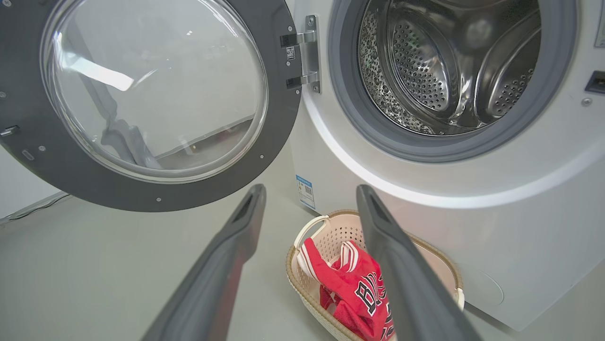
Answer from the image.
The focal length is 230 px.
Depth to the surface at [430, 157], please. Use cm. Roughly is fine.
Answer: 36 cm
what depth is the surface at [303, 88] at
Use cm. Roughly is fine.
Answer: 47 cm
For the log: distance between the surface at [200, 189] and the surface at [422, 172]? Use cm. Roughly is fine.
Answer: 38 cm
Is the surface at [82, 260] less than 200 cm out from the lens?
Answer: Yes
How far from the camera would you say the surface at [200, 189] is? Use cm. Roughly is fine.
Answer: 41 cm
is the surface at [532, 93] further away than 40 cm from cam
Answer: No
